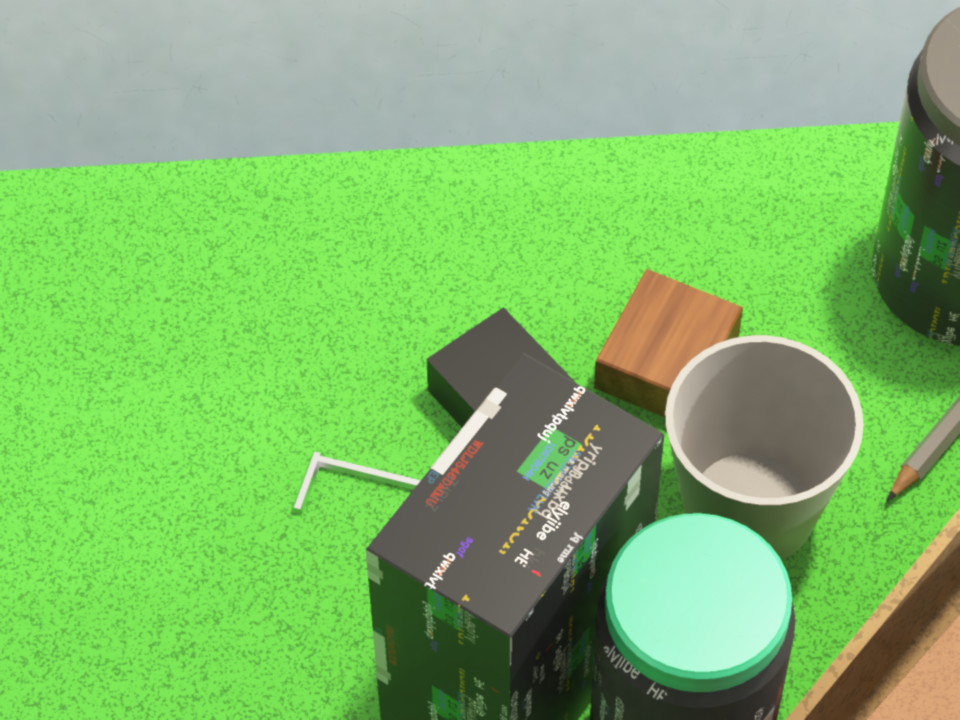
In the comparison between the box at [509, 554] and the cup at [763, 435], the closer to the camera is the box.
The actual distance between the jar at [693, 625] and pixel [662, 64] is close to 70.1 centimetres.
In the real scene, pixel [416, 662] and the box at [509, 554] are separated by 7.9 centimetres, point to point.
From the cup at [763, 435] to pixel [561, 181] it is 17.0 centimetres.
